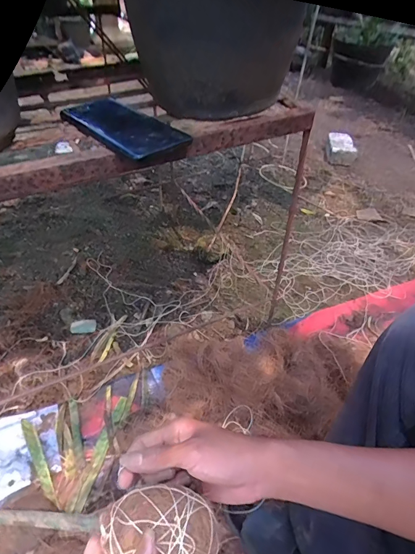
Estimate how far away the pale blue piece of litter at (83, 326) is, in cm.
79.3
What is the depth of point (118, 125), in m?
0.38
